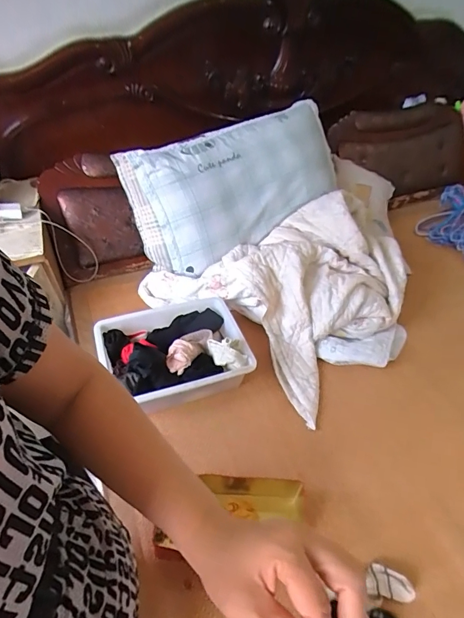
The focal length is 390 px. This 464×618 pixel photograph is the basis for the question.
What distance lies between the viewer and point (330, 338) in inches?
42.90

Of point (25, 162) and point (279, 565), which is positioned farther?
point (25, 162)

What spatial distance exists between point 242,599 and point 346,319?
2.981 ft

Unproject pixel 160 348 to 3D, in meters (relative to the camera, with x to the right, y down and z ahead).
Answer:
(-0.180, 0.100, 0.980)

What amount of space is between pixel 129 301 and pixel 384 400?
31.34 inches

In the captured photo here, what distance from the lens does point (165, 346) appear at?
98.3 centimetres

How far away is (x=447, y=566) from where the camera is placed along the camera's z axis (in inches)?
30.01

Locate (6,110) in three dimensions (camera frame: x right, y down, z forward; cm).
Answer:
(-69.9, -61.6, 120.5)

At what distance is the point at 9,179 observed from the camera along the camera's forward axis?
4.067 feet

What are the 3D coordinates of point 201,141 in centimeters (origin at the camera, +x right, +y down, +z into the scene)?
(-9.6, -52.6, 121.7)

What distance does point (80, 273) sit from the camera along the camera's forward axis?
1.256m

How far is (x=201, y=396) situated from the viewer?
1.012 m

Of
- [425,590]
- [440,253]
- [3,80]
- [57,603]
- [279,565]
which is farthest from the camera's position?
[440,253]

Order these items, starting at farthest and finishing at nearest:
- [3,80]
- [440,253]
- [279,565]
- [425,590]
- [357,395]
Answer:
[440,253]
[3,80]
[357,395]
[425,590]
[279,565]

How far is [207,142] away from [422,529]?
1163 millimetres

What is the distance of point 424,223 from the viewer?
1.493m

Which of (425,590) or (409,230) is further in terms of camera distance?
(409,230)

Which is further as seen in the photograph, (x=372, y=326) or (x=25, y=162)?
(x=25, y=162)

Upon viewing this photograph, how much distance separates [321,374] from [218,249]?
489mm

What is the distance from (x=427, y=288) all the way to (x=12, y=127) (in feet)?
4.740

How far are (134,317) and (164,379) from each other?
9.16 inches

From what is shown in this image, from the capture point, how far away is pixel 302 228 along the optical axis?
47.49 inches

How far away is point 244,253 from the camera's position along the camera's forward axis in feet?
3.937
